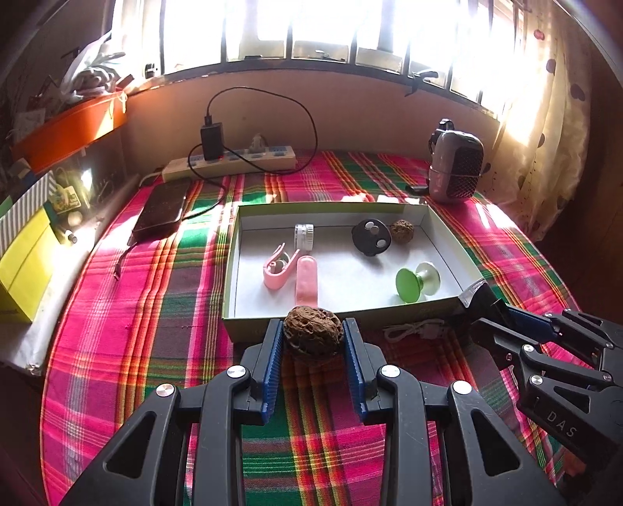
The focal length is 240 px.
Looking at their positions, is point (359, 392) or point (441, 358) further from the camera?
point (441, 358)

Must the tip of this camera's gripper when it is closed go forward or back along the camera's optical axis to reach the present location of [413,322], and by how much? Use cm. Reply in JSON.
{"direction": "forward", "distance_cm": 5.8}

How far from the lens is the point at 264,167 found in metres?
0.40

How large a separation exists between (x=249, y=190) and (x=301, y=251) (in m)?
0.16

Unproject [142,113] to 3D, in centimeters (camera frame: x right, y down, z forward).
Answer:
(-36.9, -33.0, 34.8)

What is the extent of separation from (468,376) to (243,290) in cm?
21.7

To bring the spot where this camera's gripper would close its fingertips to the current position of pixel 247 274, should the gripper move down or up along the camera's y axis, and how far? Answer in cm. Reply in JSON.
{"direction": "up", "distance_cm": 2.5}

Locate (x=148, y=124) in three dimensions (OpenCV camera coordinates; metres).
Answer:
(-0.360, -0.309, 0.370)

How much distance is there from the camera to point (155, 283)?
8.35 inches

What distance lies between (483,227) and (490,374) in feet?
0.90

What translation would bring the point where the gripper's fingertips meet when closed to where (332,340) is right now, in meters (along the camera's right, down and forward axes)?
(0.010, -0.001, -0.028)

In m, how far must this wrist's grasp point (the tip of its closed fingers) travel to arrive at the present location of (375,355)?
0.05

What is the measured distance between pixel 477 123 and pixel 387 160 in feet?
1.19

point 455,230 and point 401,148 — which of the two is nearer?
point 455,230

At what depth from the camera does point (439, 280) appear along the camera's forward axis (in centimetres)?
19.8

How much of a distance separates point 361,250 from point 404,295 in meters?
0.07

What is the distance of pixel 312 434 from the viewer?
0.13 meters

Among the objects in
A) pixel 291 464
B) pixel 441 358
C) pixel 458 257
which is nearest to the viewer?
pixel 291 464

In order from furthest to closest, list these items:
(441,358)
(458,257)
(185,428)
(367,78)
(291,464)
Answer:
(367,78) → (458,257) → (441,358) → (291,464) → (185,428)

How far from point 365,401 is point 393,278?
18.1 cm

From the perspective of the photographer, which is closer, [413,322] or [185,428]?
[185,428]

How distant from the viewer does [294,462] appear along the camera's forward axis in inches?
4.55

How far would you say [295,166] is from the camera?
430 millimetres

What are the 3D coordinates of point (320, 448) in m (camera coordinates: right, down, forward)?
(0.006, 0.121, 0.124)

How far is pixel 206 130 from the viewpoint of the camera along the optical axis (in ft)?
1.14

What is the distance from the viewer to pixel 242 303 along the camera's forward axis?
0.659 ft

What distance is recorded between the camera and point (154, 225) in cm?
25.9
